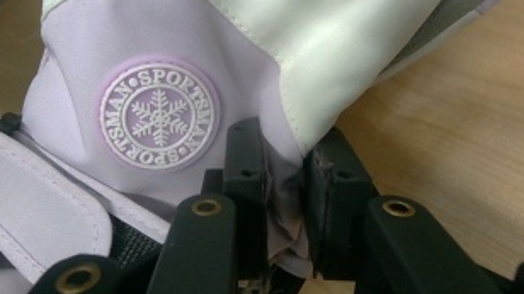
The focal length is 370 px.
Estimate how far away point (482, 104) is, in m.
0.16
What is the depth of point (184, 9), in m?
0.08
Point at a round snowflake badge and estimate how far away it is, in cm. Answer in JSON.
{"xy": [159, 116], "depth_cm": 9.0}
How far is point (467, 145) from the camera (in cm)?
15.6
